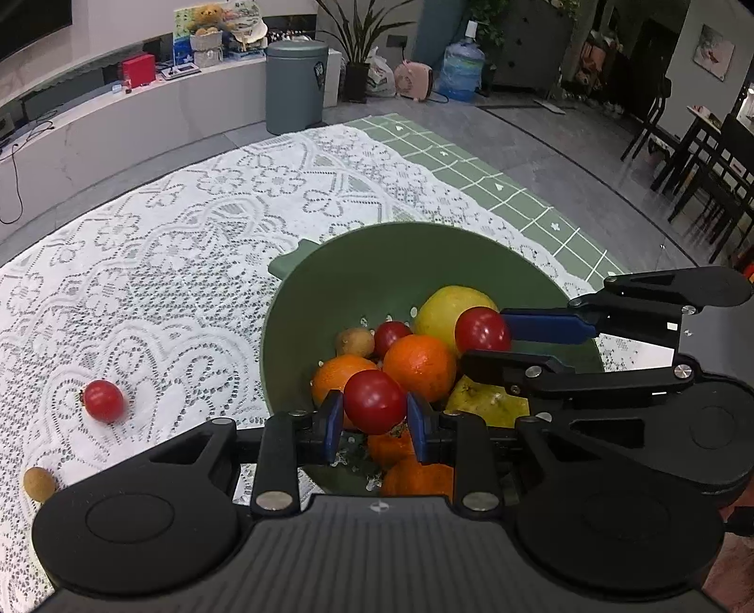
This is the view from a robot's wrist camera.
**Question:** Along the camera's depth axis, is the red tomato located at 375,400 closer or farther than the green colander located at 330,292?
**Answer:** Closer.

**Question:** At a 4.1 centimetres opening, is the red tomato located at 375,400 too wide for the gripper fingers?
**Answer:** Nope.

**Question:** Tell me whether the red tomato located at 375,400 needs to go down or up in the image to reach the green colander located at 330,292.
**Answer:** Up.

